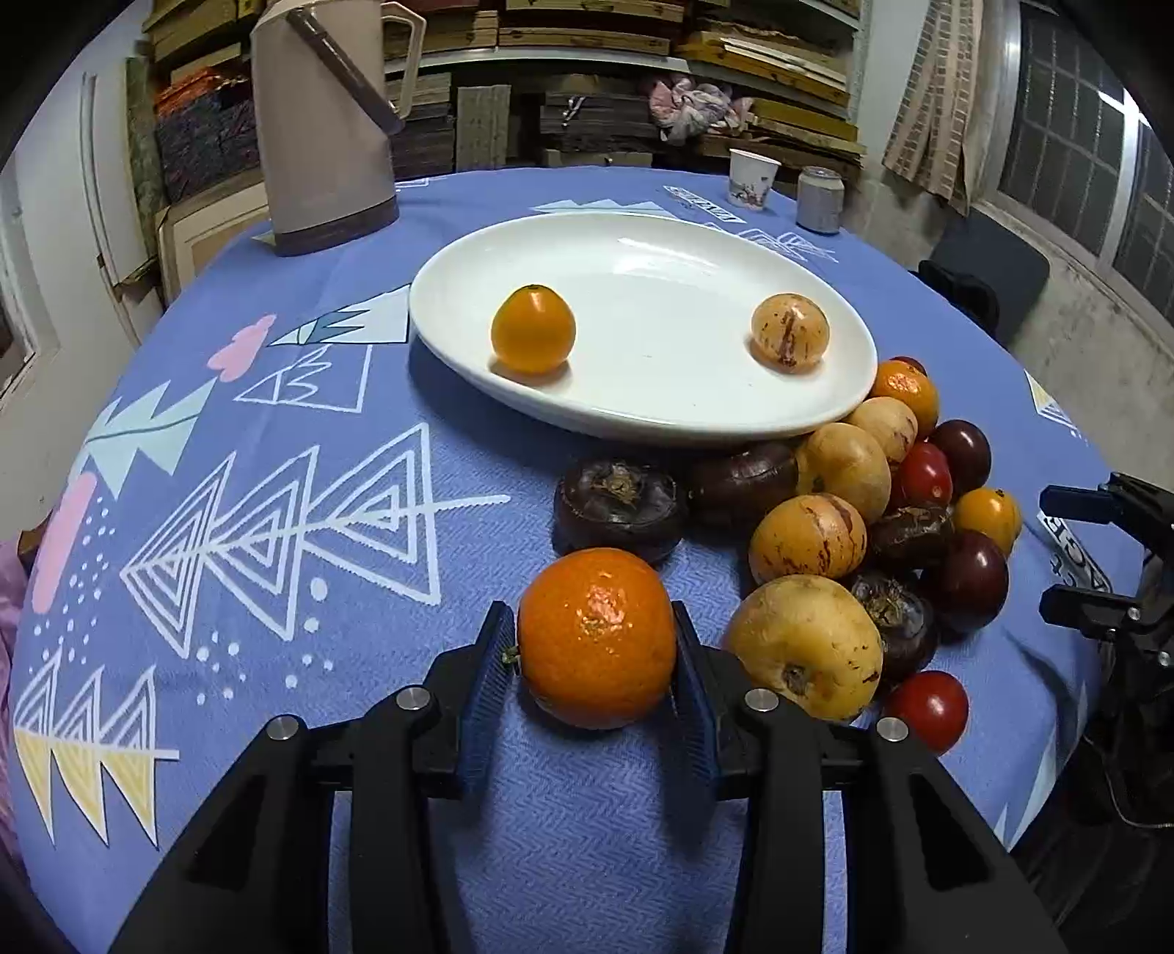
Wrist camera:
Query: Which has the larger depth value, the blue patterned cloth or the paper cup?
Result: paper cup
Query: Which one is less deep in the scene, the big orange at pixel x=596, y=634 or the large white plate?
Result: big orange
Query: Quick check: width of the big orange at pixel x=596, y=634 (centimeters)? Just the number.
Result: 3.6
